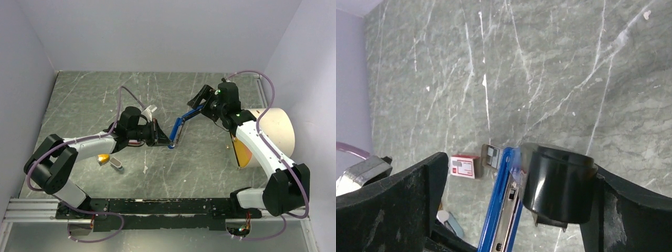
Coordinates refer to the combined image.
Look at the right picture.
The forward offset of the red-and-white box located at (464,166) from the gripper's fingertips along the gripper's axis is 6.0 inches.
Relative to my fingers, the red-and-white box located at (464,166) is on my left.
